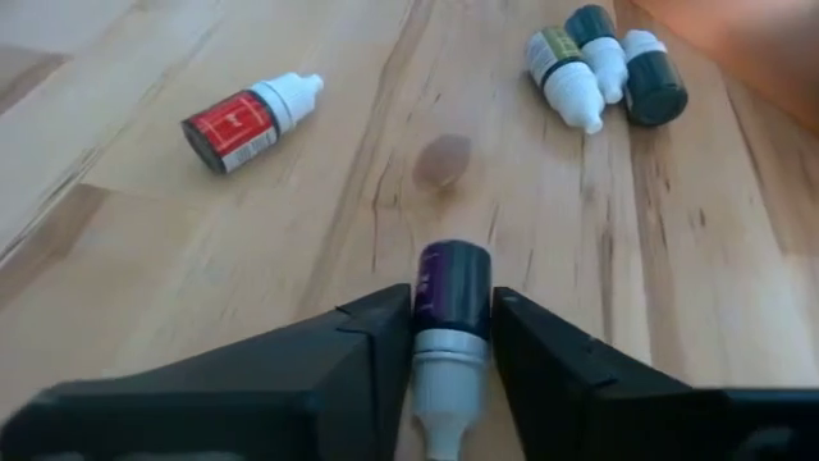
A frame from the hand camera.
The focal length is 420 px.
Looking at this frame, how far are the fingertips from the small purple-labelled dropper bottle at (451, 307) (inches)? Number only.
0.6

